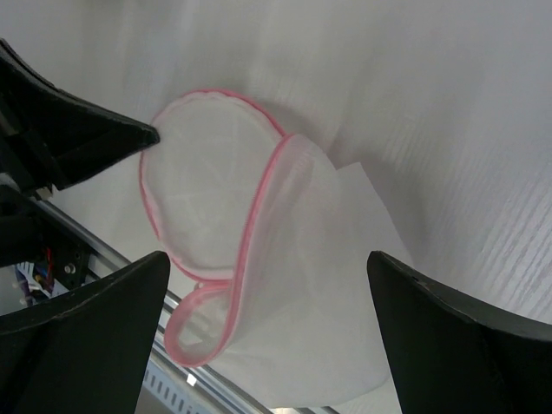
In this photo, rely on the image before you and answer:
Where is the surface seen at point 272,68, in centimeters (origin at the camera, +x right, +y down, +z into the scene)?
(-0.2, -11.0, 27.0)

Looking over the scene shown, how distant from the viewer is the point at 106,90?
0.362 metres

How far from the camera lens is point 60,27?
384 millimetres

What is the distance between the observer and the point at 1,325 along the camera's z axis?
70 mm

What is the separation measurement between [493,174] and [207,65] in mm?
238

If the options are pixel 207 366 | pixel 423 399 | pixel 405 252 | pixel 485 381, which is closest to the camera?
pixel 485 381

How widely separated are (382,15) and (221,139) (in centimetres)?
14.6

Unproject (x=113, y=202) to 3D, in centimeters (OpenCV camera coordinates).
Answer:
(-18.3, -0.5, 38.1)

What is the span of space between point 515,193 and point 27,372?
24.5 centimetres

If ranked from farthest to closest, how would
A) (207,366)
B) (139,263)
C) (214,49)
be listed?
(207,366)
(214,49)
(139,263)

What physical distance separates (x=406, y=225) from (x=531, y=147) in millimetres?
86

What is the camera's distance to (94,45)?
0.362 meters

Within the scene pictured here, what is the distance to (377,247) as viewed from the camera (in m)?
0.235

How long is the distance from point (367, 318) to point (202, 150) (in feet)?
0.603

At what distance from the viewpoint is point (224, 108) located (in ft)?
0.878

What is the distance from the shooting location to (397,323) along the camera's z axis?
114 millimetres

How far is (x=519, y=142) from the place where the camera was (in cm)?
20.3

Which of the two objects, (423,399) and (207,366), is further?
(207,366)

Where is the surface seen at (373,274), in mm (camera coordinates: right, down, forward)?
(41, 29, 143)

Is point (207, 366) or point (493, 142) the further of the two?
point (207, 366)

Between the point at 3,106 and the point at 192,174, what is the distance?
0.135 m

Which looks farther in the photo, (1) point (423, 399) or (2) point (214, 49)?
(2) point (214, 49)

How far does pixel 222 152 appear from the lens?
28.0 cm
